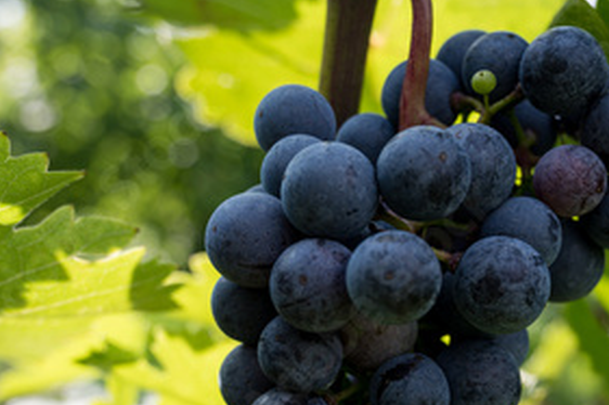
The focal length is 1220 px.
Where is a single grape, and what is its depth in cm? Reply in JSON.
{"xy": [330, 191], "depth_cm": 19.6}
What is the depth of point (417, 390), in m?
0.202
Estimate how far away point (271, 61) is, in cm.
32.9
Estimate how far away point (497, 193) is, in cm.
21.0
